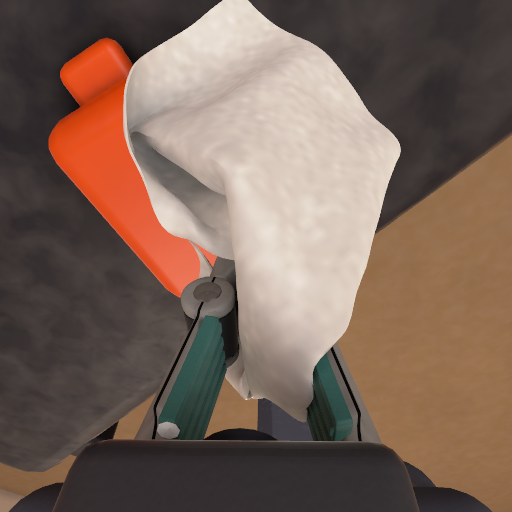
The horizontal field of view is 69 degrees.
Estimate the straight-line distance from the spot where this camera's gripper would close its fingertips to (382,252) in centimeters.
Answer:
92.4

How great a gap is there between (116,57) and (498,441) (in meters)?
1.95

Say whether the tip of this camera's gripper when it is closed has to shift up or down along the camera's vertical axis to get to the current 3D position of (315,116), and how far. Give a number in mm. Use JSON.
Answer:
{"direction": "up", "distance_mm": 42}

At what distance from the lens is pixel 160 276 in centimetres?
34.0

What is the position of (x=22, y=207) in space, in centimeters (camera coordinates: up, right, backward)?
(4.6, -22.1, -35.0)

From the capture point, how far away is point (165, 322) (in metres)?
0.44

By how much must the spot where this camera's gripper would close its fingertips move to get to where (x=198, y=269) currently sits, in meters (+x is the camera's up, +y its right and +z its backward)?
(-0.012, -0.053, -0.195)

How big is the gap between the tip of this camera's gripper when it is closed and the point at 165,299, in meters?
0.30

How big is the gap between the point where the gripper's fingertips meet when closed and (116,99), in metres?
0.19

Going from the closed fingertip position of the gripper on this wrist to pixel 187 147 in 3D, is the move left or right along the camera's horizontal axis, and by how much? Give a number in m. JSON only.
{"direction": "left", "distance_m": 0.019}

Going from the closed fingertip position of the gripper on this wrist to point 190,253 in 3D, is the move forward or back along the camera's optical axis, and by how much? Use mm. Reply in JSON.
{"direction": "forward", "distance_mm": 185}

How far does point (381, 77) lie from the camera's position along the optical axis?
0.909 feet

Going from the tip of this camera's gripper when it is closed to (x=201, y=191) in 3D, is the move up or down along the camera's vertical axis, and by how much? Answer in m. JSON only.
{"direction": "up", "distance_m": 0.020}

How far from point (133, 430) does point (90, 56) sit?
1.64 meters

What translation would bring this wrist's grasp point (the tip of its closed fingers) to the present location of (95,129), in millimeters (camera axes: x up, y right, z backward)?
(89, -115, -124)

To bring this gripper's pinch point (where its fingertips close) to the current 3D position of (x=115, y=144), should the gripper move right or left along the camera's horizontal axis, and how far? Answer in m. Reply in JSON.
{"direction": "left", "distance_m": 0.102}

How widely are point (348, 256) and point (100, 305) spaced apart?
0.40m

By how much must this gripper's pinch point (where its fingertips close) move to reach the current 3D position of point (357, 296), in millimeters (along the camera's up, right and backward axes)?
(-119, 297, -956)

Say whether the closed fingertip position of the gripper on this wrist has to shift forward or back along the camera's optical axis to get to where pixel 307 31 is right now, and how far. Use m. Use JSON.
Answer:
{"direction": "forward", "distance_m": 0.124}

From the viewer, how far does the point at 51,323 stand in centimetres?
44.5
